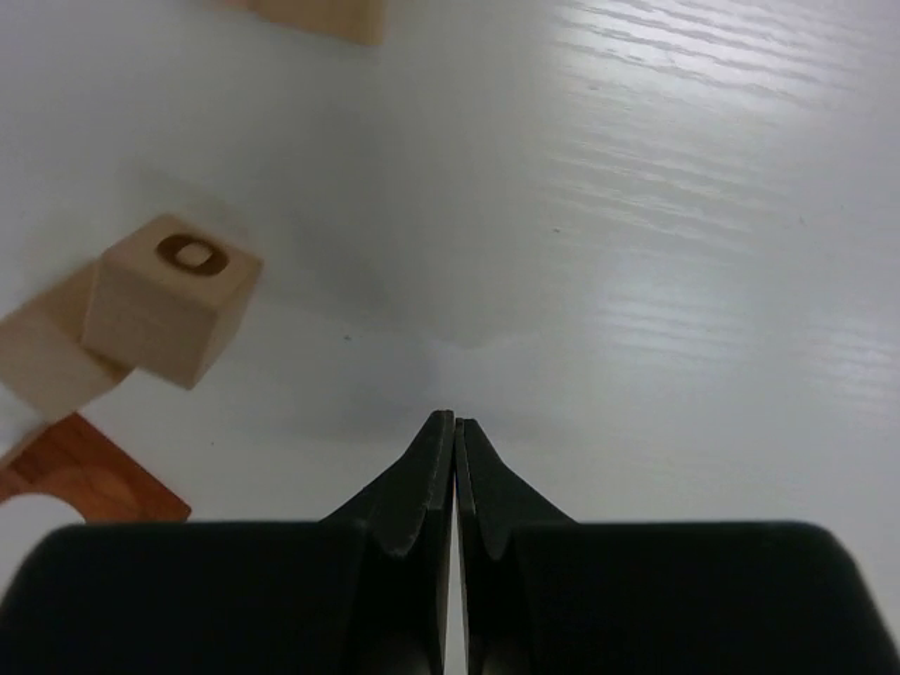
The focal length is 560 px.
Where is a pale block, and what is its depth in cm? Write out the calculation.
Location: (48, 369)
Edge pixels: (33, 300), (92, 399)
Size in the image = sqrt((92 - 33)^2 + (399 - 300)^2) = 115 px
Real size: about 3.0 cm
Distance = focal length * real size / size in the image = 560 * 3.0 / 115 = 14.6 cm
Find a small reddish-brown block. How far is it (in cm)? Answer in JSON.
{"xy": [66, 460], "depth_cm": 18.5}
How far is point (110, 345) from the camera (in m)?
0.141
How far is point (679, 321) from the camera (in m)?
0.160
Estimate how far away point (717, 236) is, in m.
0.146
